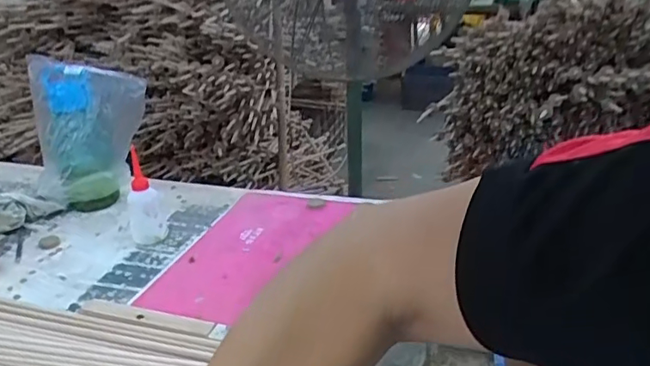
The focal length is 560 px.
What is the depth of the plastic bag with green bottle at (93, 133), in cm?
111.6
